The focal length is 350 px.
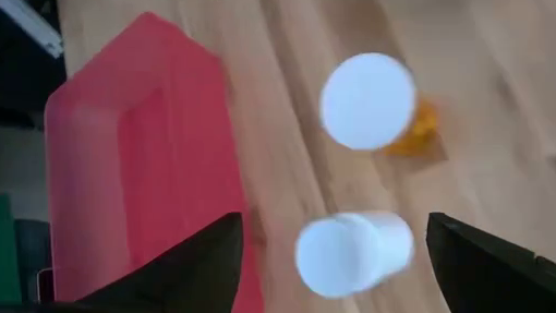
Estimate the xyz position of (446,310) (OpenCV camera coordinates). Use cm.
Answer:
(9.5, 8.6, 18.9)

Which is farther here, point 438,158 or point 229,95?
point 229,95

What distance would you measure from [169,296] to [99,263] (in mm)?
331

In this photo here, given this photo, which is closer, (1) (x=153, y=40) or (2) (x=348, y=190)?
(2) (x=348, y=190)

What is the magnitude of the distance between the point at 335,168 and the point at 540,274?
0.588ft

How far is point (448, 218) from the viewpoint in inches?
3.82

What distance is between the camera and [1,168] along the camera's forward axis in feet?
10.459

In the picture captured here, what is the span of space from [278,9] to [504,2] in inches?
6.38

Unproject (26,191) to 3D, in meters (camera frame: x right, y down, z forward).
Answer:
(-1.898, 0.267, 2.822)

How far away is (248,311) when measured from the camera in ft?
0.814

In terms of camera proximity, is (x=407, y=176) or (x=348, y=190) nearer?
(x=407, y=176)

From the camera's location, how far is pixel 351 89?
0.166 m

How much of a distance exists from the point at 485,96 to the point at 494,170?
0.136 feet

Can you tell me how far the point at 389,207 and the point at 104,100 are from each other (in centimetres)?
28.8

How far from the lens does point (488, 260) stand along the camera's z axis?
72mm

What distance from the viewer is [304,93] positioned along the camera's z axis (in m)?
0.263

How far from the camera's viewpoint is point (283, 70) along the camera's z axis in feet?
0.909

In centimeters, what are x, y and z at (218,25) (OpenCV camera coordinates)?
(-5.3, -11.8, 32.8)

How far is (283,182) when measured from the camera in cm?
26.7

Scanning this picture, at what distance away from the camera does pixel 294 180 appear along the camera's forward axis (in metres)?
0.261

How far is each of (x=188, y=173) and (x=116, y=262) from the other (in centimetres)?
18.9

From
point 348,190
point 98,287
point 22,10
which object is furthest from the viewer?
point 22,10

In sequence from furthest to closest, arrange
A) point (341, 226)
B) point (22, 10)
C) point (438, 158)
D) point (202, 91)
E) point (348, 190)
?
1. point (22, 10)
2. point (202, 91)
3. point (348, 190)
4. point (438, 158)
5. point (341, 226)
